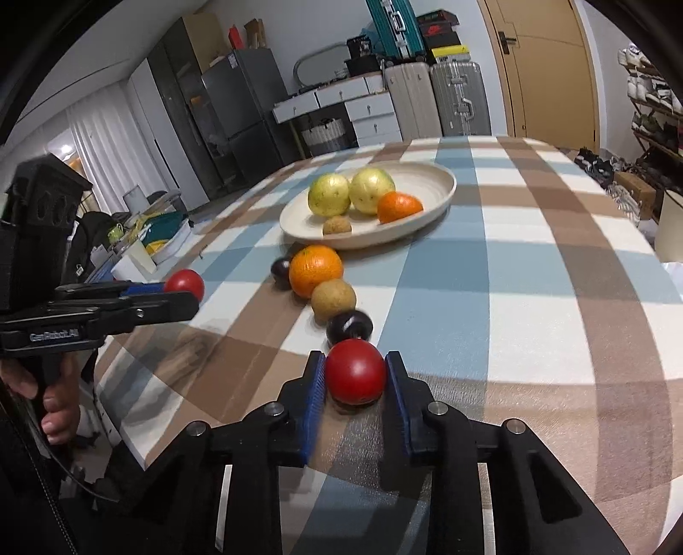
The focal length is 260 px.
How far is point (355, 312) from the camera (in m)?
0.150
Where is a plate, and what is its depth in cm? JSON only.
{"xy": [427, 182], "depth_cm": 28.9}
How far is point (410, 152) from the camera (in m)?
0.445
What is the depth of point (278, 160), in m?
1.990
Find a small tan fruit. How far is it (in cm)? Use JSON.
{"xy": [333, 297], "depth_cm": 16.2}
